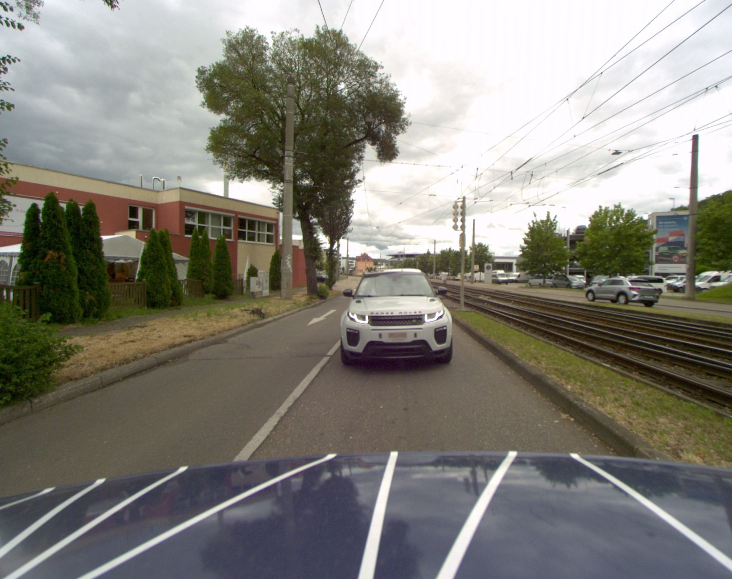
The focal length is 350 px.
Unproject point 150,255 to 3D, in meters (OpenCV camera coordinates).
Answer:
(-7.95, -1.28, 13.89)

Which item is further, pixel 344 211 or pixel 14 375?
pixel 344 211

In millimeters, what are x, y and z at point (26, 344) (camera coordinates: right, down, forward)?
(-4172, 663, 4779)

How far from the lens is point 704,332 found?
32.2 feet

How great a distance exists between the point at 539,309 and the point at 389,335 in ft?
44.6

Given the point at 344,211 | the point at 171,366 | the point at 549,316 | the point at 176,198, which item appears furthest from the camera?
the point at 344,211

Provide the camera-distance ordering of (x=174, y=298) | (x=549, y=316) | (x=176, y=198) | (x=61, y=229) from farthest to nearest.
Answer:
(x=176, y=198) → (x=174, y=298) → (x=549, y=316) → (x=61, y=229)

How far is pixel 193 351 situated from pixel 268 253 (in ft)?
76.0

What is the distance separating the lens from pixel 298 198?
64.6ft

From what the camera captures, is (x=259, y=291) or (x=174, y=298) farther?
(x=259, y=291)

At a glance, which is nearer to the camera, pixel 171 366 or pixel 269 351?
pixel 171 366

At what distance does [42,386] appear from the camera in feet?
15.2

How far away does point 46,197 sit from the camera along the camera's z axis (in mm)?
9972

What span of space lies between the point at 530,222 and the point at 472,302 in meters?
29.3

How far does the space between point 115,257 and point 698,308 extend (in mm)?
30033

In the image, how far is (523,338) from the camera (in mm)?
8453

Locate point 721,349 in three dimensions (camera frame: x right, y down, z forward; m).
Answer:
(8.62, 1.44, 7.83)

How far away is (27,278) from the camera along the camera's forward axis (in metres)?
9.83

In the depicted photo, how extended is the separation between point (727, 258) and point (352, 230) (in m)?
24.9

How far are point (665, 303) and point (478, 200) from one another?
419 inches

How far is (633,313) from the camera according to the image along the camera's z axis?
13586mm

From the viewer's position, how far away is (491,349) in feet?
22.6

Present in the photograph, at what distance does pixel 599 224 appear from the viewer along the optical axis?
30739 millimetres
